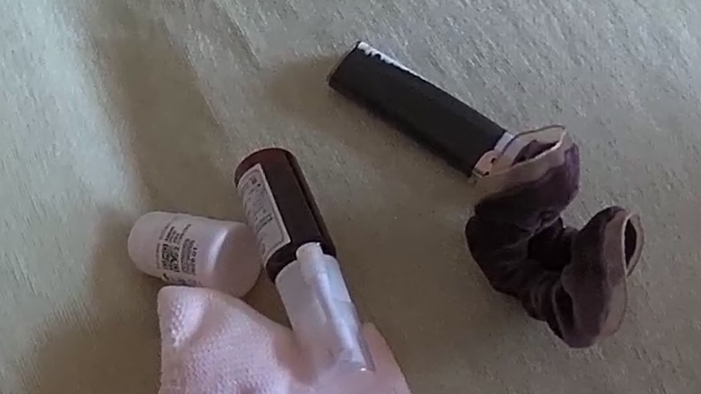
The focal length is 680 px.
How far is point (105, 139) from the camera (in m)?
0.271
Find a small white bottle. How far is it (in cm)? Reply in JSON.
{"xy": [194, 254], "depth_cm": 23.0}
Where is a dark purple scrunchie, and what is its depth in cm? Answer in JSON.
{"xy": [560, 254], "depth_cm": 20.0}
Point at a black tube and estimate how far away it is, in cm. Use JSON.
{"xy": [414, 108], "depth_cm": 24.1}
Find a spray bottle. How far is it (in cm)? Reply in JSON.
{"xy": [291, 231], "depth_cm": 21.7}
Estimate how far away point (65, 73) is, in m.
0.284
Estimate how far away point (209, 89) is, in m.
0.272
